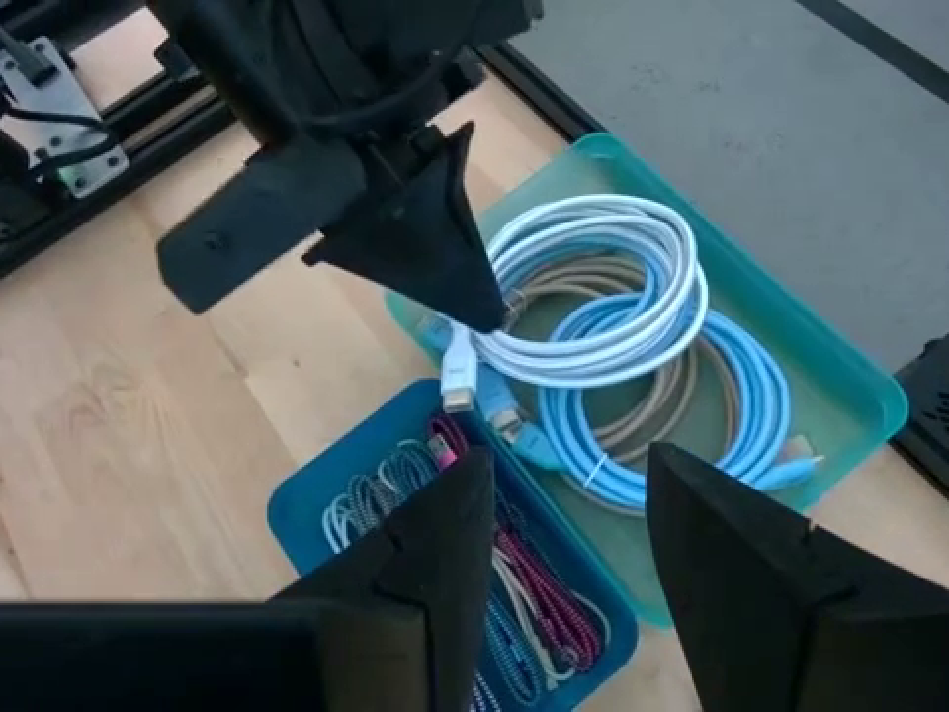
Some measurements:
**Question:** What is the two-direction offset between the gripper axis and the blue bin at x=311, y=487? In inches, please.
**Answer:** 4.9 in to the left, 5.8 in down

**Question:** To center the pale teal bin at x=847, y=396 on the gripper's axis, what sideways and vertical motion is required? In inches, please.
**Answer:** 7.3 in to the right, 3.6 in down

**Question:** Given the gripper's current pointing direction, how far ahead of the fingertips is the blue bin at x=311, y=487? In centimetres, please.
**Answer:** roughly 23.1 cm

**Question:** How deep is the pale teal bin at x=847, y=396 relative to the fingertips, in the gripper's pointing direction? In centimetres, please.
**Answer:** roughly 24.1 cm

